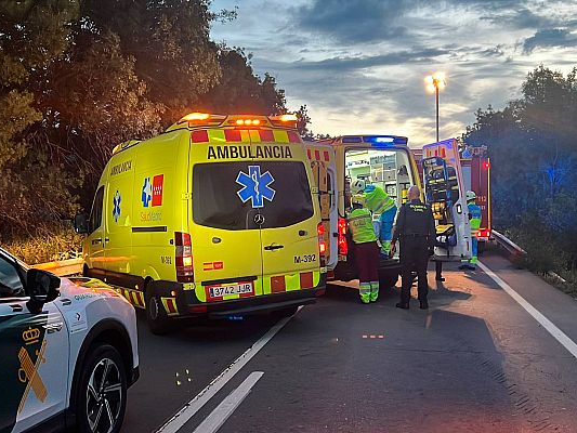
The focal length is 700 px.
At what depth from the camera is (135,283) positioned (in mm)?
8817

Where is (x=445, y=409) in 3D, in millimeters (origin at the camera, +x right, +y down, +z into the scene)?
(1205, 1483, 5373)

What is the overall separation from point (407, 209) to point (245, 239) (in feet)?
10.9

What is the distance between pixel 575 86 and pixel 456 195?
38.3m

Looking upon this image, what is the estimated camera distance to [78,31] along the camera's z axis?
16001 millimetres

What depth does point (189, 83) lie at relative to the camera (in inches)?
731

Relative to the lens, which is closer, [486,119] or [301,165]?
[301,165]

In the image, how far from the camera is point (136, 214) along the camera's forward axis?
8.78 meters

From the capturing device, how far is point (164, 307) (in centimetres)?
807

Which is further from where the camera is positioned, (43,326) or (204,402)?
(204,402)

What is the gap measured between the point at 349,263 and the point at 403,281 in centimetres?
101

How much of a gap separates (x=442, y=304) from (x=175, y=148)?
499 cm

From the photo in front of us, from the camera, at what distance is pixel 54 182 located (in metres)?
16.1

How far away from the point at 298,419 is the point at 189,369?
1904mm

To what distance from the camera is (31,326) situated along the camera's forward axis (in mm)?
3806

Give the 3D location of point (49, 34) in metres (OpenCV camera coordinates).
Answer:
(-4.18, -3.19, 12.42)

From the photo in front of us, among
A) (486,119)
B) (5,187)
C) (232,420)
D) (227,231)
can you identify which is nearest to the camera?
(232,420)

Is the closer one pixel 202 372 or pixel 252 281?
pixel 202 372

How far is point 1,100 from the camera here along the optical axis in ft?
40.9

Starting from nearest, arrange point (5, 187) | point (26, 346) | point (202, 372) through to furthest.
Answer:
point (26, 346), point (202, 372), point (5, 187)

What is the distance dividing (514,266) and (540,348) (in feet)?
30.2

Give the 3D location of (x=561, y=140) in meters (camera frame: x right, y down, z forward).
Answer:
(16.70, -4.67, 42.68)

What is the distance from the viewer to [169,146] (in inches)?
319
